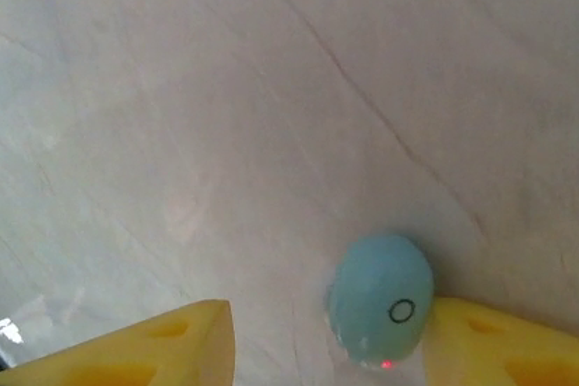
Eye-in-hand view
the blue earbud maximum length: 2.2 centimetres
grip width for the blue earbud: 1.6 centimetres
the blue earbud depth: 8.5 centimetres
